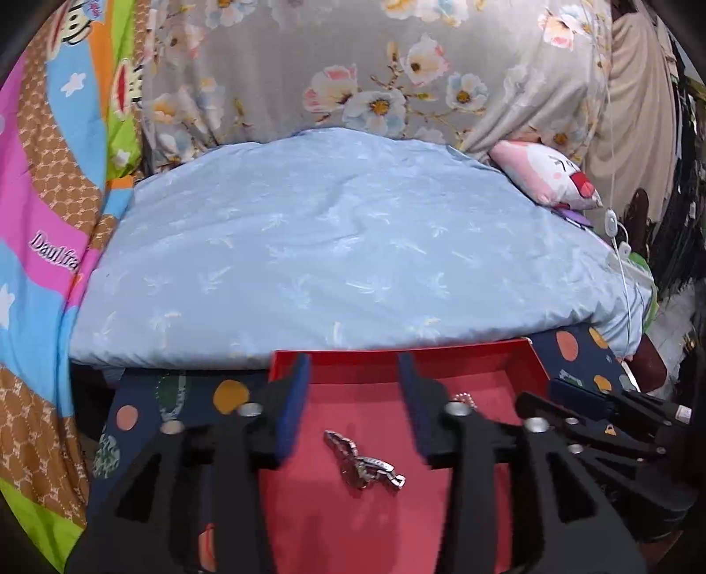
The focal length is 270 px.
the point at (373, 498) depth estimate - 16 cm
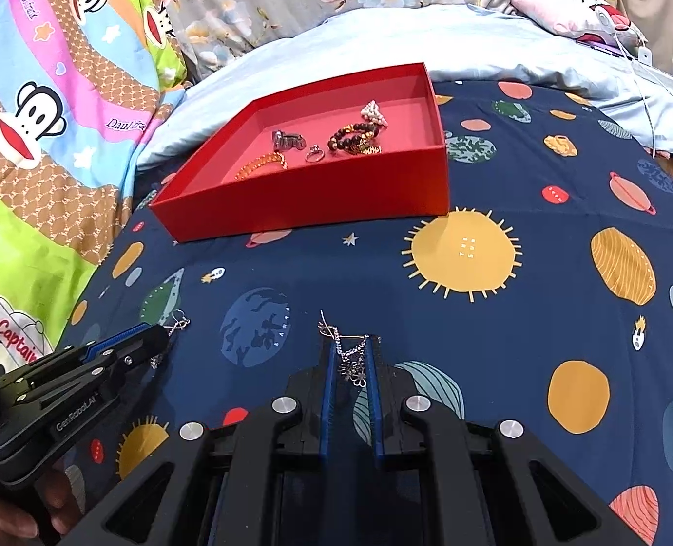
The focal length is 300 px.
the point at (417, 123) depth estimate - 28 cm
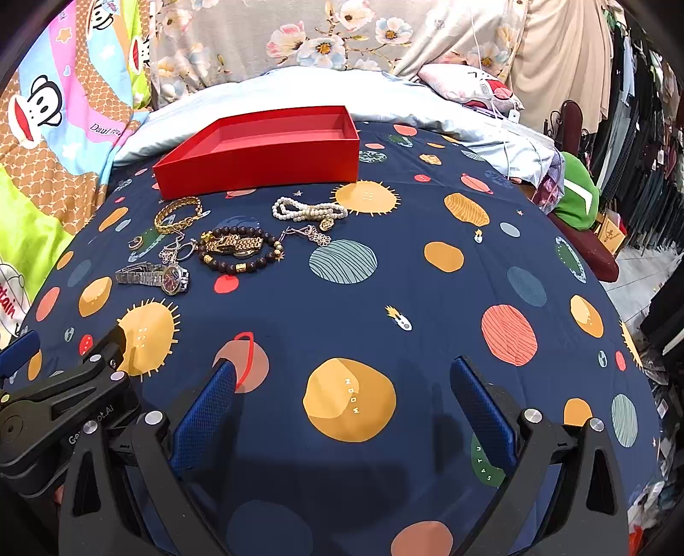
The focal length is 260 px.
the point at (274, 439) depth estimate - 11 cm
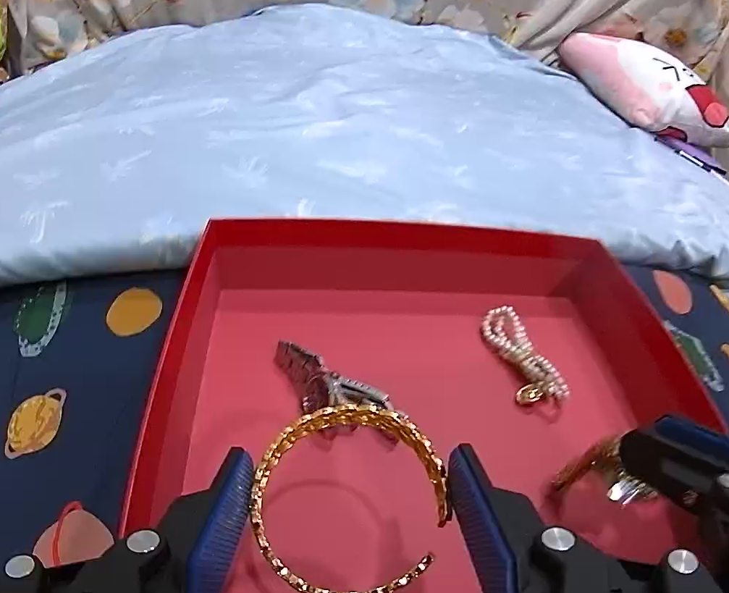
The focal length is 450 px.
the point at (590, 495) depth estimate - 17 cm
